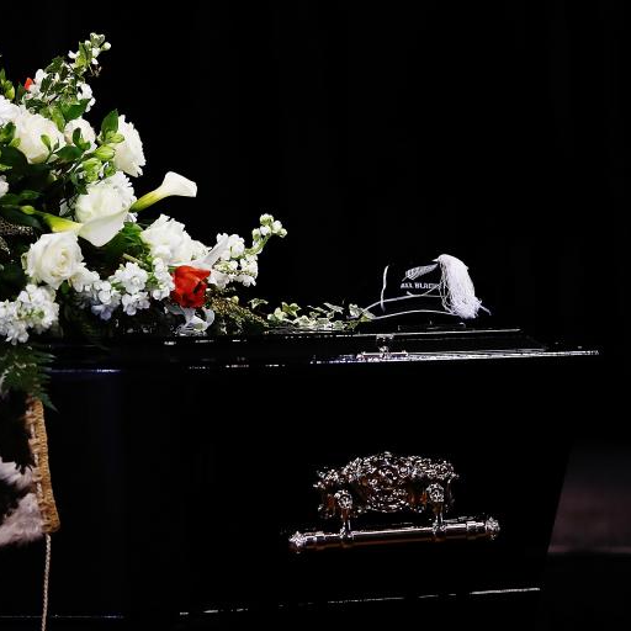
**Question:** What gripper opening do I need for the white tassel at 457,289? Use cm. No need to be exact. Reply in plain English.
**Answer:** The white tassel at 457,289 is approximately 4 cm in width.

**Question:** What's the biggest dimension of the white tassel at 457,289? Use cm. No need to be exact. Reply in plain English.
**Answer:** The longest side of the white tassel at 457,289 is approximately 9 cm.

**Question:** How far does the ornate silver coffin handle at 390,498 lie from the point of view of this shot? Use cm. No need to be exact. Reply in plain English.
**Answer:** From where the picture was taken, the ornate silver coffin handle at 390,498 is about 171 cm away.

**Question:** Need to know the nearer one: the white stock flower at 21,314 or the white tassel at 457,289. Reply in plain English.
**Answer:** Between the white stock flower at 21,314 and the white tassel at 457,289, the one closer to the camera is the white stock flower.

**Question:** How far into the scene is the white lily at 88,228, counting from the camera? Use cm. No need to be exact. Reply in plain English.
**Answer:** The camera is separated from the white lily at 88,228 by 175 cm.

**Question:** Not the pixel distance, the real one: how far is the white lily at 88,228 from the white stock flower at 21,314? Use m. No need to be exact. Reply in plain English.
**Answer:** A straight line from the white lily at 88,228 to the white stock flower at 21,314 would be 0.16 m long.

